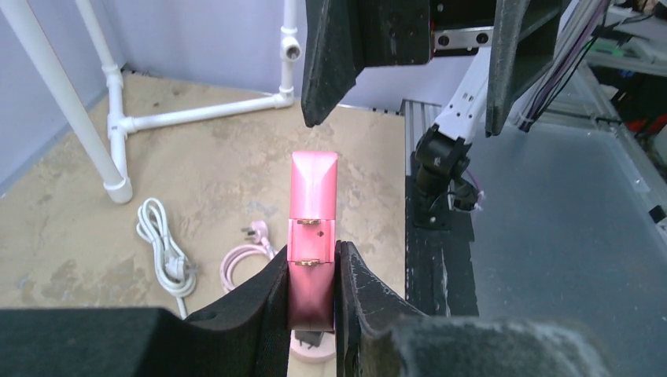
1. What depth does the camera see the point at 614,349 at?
That's 19.8 inches.
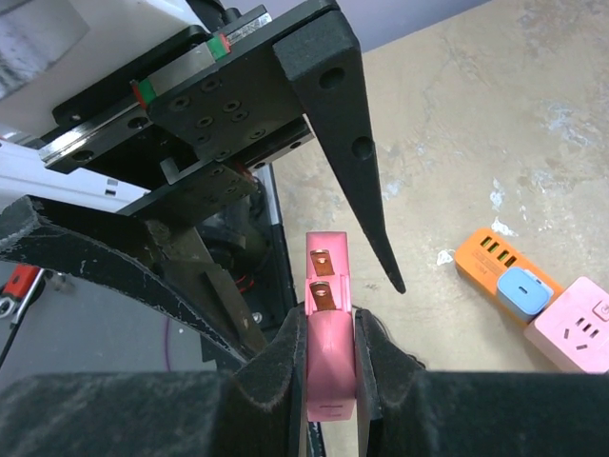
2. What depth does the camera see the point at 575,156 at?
That's 17.2 inches.
